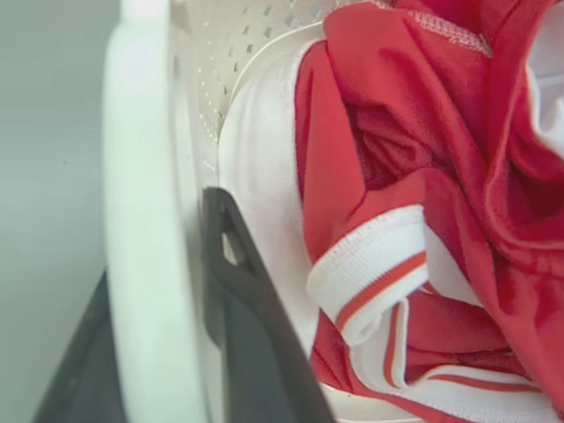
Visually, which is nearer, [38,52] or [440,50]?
[440,50]

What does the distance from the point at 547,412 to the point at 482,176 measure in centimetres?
8.2

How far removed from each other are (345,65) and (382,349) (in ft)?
0.299

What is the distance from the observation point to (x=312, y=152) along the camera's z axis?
156 mm

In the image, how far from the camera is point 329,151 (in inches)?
6.07

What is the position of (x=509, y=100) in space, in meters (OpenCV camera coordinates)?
(0.065, -0.033, 0.156)

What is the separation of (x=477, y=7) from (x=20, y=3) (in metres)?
0.295

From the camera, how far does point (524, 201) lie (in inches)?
6.76

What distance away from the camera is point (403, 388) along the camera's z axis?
0.577ft

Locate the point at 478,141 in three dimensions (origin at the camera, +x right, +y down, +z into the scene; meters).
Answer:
(0.060, -0.022, 0.166)

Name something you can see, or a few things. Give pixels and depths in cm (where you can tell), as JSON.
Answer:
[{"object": "handle", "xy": [145, 206]}, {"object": "cloth", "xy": [538, 157], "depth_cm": 16.6}]

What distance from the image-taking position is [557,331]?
0.166 meters

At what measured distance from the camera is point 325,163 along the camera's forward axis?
15.4 cm

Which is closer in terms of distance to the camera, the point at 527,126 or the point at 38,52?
the point at 527,126

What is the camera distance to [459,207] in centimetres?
16.3

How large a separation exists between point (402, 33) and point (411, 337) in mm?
99

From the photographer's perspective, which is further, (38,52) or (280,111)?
(38,52)

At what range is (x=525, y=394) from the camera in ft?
0.587
